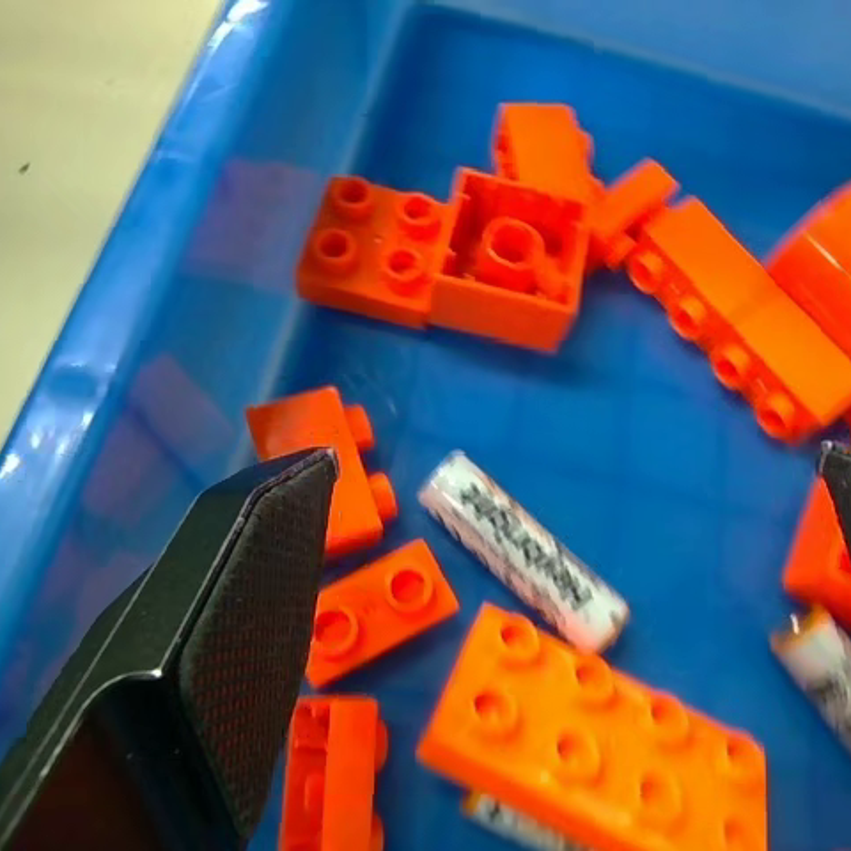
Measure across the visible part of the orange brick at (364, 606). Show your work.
True span: about 1.5 cm
Opposite edges: (348, 577), (388, 650)
Span in pixels = sqrt((388 - 348)^2 + (650 - 577)^2) = 83 px
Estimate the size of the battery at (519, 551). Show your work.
True span: about 4.7 cm
Opposite edges: (435, 474), (614, 638)
Span in pixels = sqrt((614 - 435)^2 + (638 - 474)^2) = 243 px
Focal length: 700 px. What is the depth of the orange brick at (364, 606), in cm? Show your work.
Distance = focal length * true span / span in pixels = 700 * 1.5 / 83 = 12.7 cm
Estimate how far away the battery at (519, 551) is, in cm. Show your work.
Distance = focal length * true span / span in pixels = 700 * 4.7 / 243 = 13.5 cm
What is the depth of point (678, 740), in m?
0.121
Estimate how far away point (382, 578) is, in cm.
13.5
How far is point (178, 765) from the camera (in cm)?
6.1
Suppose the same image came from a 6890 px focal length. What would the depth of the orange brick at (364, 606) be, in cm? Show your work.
Distance = focal length * true span / span in pixels = 6890 * 1.5 / 83 = 124.5 cm
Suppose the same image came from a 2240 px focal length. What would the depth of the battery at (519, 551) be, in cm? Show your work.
Distance = focal length * true span / span in pixels = 2240 * 4.7 / 243 = 43.3 cm
